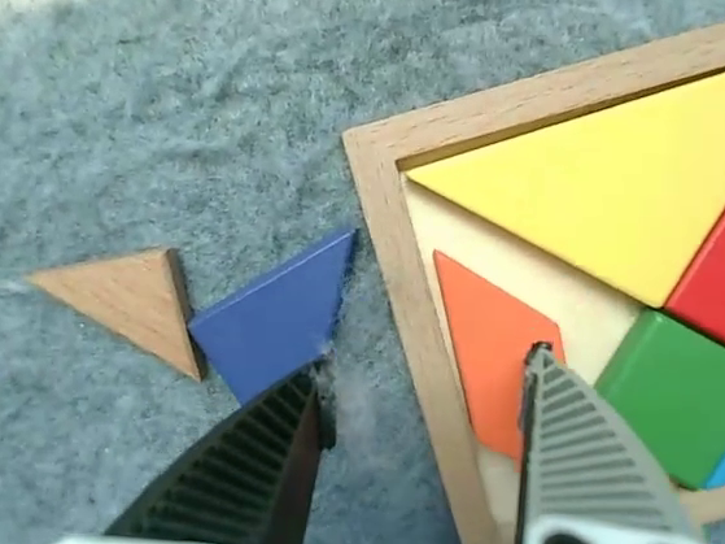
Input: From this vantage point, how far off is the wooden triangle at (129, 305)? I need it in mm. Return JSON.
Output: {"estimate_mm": 138}
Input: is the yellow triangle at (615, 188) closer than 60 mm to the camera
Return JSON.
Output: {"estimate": false}
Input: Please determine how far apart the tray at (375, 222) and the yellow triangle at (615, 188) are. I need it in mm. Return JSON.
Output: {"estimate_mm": 55}
